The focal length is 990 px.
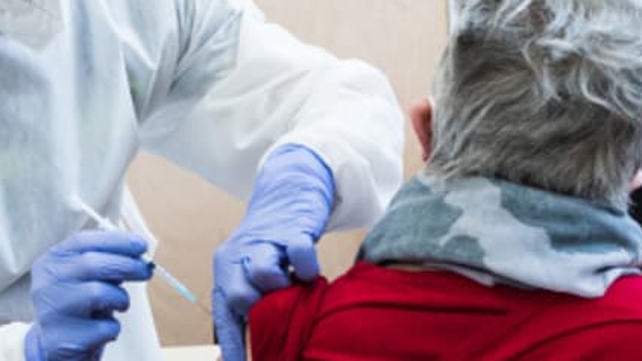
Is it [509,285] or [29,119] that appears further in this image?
[29,119]

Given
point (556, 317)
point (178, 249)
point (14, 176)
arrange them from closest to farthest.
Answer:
point (556, 317) < point (14, 176) < point (178, 249)

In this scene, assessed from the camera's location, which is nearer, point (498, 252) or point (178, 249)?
point (498, 252)

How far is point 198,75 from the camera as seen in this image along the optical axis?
1311 mm

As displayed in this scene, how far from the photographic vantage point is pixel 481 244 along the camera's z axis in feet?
2.82

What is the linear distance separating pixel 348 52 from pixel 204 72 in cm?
145

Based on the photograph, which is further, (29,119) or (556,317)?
(29,119)

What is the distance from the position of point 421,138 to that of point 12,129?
47 centimetres

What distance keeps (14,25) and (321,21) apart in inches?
66.2

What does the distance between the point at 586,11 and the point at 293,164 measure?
349 millimetres

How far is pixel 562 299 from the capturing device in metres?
0.84

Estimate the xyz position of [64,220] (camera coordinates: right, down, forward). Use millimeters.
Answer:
(-303, 48, 1148)

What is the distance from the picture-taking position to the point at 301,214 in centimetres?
103

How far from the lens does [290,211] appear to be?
3.38ft

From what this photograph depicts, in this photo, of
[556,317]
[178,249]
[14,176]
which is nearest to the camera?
[556,317]

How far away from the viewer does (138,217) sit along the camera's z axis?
139 centimetres

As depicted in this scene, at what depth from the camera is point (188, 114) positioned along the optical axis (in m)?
1.34

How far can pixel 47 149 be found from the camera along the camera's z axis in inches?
44.5

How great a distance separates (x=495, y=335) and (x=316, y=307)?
0.55ft

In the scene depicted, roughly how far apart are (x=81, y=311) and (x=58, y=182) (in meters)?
0.26

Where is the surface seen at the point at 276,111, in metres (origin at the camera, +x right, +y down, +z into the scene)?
(-0.06, -0.09, 1.26)

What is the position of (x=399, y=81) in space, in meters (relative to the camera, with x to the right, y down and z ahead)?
(0.21, -0.27, 2.76)

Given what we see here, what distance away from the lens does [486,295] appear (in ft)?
2.82
